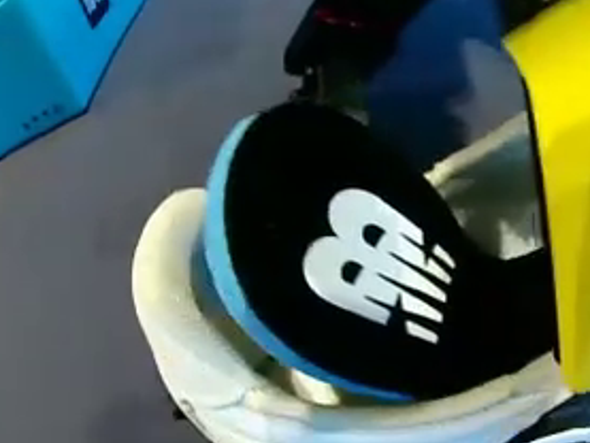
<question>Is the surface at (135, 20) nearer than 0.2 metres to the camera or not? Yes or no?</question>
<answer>No</answer>
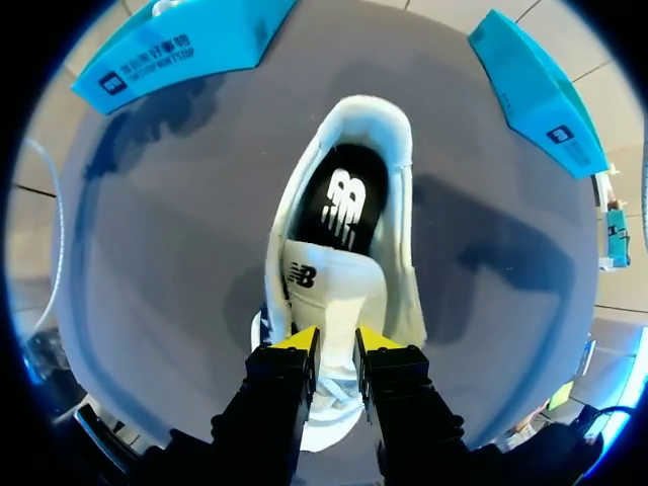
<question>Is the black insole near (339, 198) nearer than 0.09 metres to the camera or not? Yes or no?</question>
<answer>No</answer>
